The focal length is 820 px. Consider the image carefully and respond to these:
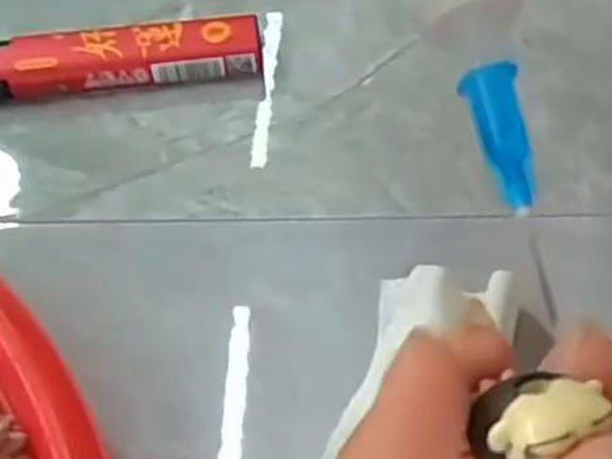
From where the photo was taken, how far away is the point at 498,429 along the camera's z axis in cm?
9.1

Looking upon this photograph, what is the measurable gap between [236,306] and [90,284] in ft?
0.115

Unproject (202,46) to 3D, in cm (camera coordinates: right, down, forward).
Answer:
(-2.7, -4.8, 21.7)

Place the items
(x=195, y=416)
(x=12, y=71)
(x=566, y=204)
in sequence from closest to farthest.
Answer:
(x=195, y=416)
(x=566, y=204)
(x=12, y=71)

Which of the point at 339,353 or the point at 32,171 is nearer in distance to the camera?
the point at 339,353

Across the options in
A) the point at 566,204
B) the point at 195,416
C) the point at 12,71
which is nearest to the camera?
the point at 195,416

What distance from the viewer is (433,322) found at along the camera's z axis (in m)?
0.167

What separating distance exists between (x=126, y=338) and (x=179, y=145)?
0.181ft

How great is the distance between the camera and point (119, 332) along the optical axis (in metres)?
0.181

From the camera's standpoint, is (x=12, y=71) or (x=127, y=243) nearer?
(x=127, y=243)

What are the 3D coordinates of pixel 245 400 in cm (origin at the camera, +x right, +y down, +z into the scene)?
(-1.3, 3.5, 16.8)

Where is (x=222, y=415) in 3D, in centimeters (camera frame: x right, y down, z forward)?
(-1.7, 3.8, 16.6)

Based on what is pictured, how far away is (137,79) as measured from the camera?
218 mm

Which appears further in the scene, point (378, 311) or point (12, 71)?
point (12, 71)

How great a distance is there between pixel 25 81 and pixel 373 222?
3.96 inches

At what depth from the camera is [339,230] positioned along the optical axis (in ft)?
0.631

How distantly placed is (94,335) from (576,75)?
5.44 inches

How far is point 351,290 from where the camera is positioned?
0.601 feet

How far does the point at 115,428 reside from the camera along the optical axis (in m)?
0.166

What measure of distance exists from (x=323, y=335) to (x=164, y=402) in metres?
0.037

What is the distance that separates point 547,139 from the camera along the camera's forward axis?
203mm

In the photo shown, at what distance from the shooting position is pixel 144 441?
0.164 metres

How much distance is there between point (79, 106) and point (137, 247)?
0.050 metres
